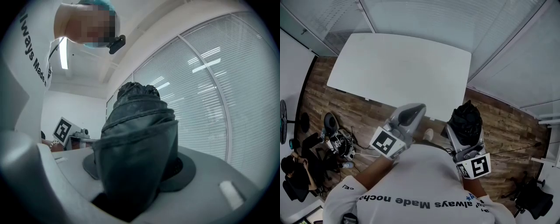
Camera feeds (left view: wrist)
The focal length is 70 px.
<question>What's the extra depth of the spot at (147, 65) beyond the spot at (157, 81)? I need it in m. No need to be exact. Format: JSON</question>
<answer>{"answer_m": 0.2}</answer>
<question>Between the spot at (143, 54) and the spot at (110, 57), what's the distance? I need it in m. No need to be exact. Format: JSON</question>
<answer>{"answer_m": 1.6}</answer>
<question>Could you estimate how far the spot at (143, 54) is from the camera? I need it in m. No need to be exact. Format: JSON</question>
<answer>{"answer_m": 1.3}</answer>
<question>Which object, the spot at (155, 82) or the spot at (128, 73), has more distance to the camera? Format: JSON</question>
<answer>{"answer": "spot at (128, 73)"}</answer>
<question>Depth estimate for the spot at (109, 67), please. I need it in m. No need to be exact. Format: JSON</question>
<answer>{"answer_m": 2.4}</answer>
